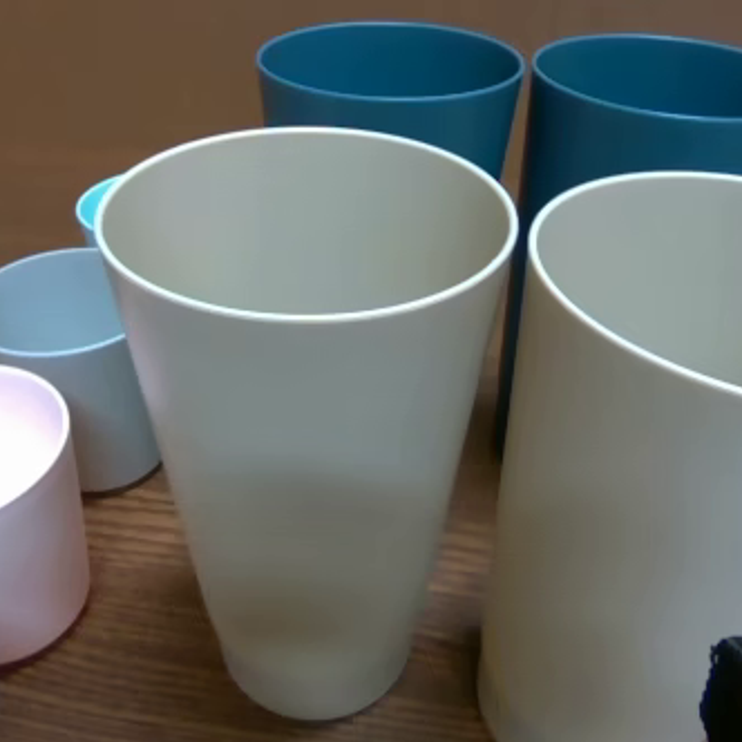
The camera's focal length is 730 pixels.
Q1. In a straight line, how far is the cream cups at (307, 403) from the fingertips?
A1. 2.1 in.

